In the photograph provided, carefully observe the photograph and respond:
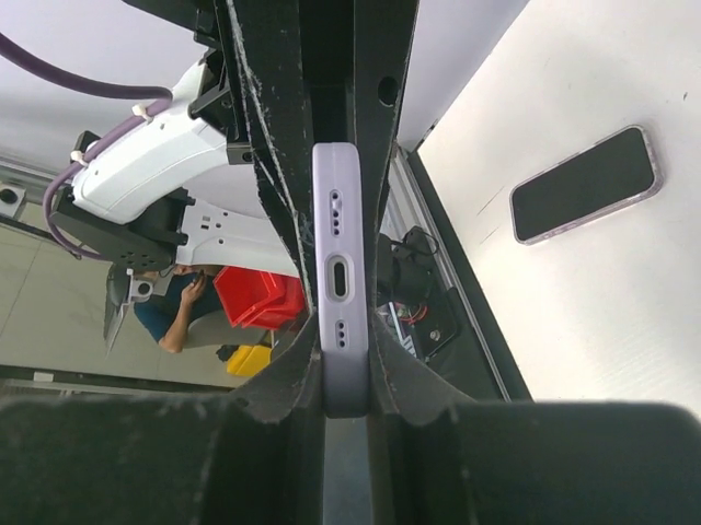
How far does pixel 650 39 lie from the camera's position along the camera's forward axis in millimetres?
412

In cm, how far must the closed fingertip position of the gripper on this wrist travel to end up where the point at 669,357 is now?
31.9

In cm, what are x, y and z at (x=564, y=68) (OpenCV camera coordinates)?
(24.9, -23.3, 49.4)

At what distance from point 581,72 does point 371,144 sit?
17.84 inches

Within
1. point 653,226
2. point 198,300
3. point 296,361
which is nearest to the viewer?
point 296,361

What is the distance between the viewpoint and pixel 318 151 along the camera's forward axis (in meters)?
0.112

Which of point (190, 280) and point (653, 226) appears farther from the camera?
point (190, 280)

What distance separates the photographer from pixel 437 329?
566 mm

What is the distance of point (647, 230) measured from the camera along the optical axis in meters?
0.372

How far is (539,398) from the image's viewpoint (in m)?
0.424

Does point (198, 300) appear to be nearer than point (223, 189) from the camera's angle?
No

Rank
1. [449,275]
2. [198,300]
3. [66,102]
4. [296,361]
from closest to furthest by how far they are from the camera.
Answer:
[296,361] → [449,275] → [66,102] → [198,300]

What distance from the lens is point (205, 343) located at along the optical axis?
7.314ft

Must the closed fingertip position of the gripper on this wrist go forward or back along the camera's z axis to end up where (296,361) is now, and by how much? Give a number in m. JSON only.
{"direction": "back", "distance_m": 0.053}

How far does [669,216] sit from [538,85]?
0.808 feet

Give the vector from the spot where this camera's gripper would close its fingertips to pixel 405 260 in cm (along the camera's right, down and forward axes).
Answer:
(7.6, -2.7, 43.7)

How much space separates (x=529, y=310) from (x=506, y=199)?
14.6 centimetres

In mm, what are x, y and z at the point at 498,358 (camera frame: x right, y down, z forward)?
(167, 102, 482)

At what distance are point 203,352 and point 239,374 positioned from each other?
28.1 cm

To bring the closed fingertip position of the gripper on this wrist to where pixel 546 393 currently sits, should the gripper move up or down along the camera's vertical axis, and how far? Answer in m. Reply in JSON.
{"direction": "down", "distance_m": 0.106}

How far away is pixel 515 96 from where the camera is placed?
0.552m

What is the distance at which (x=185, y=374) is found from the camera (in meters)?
2.710

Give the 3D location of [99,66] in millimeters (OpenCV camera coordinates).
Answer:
(-370, -296, 619)

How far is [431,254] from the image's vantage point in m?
0.613

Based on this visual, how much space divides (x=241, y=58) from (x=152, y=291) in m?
0.895

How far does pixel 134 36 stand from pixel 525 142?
21.81 inches
